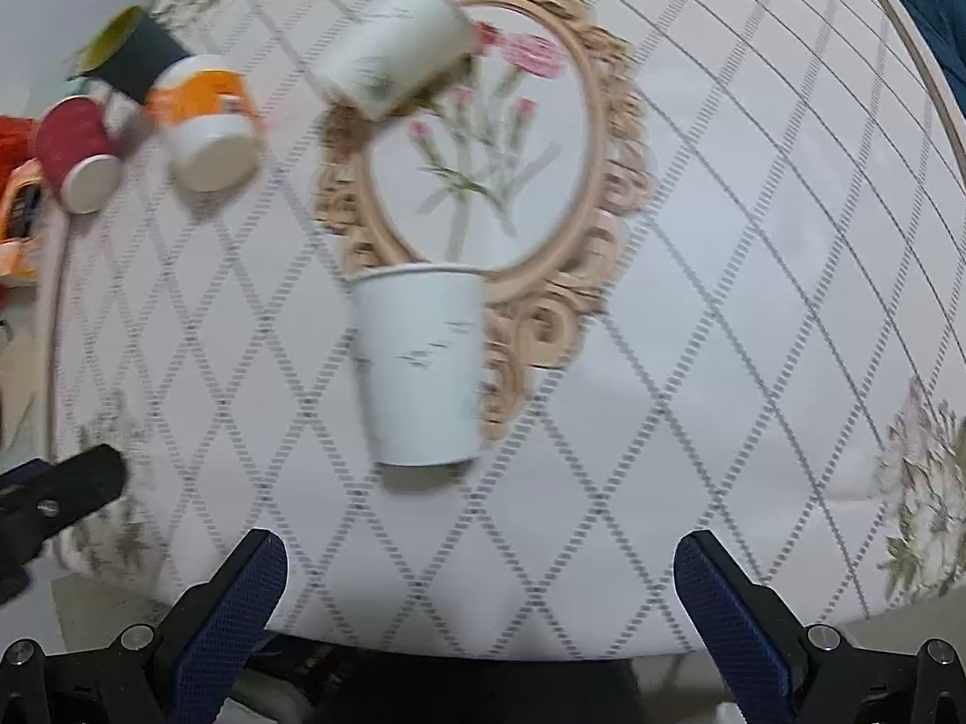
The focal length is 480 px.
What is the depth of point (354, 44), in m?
0.230
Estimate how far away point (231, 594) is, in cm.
8.2
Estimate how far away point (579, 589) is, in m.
0.254
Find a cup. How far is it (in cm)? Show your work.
Pixel: (423, 367)
Edge pixels: (414, 263), (429, 468)
Size in pixels = √((429 − 414)² + (468 − 263)²) = 206 px
Real size ≈ 9.7 cm
Distance from the camera = focal length × real size / size in pixels = 480 × 9.7 / 206 = 22.6 cm
